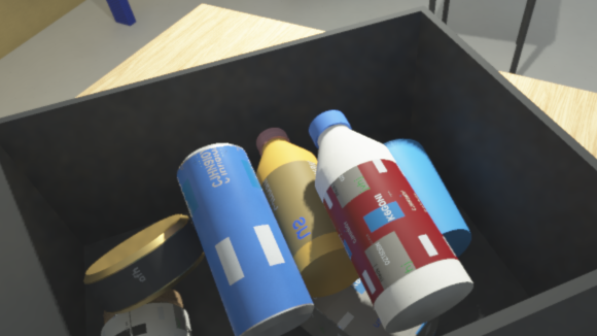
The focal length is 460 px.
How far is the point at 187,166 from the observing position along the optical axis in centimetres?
32.6

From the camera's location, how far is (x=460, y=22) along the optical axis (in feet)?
8.006

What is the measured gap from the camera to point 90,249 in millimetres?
497

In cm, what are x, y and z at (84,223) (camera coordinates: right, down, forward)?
(-21.5, 5.6, 48.0)

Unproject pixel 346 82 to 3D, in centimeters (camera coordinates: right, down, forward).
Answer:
(4.9, -8.6, 46.6)

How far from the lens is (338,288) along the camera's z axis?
346mm

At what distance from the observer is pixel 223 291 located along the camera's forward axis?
29.2 cm

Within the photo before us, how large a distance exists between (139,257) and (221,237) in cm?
6.3

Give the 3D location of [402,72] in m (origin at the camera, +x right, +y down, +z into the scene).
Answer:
(0.110, -0.100, 0.481)

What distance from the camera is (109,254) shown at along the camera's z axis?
367 millimetres

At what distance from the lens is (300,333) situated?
40.4 centimetres

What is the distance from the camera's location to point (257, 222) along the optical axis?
304 millimetres

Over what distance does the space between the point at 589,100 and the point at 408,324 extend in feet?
1.537

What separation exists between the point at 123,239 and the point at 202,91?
19.4cm

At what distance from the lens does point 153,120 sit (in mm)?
425
